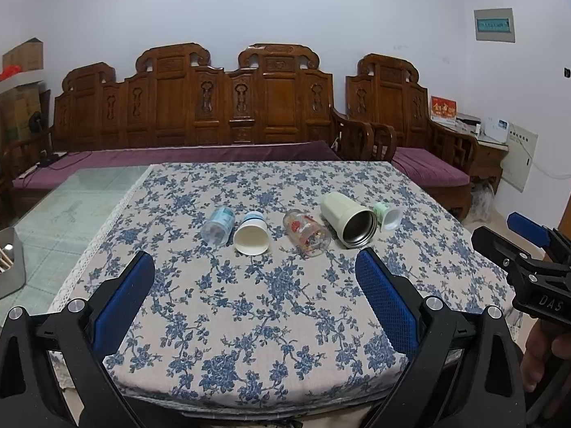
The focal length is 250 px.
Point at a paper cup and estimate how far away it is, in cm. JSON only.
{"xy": [251, 237], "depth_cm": 47.9}
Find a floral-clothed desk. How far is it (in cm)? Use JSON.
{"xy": [256, 311], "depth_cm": 36.1}
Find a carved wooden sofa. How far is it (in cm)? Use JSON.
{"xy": [190, 108], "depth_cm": 153.1}
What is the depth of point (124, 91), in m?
1.492
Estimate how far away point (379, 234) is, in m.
0.537
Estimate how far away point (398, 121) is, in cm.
156.3
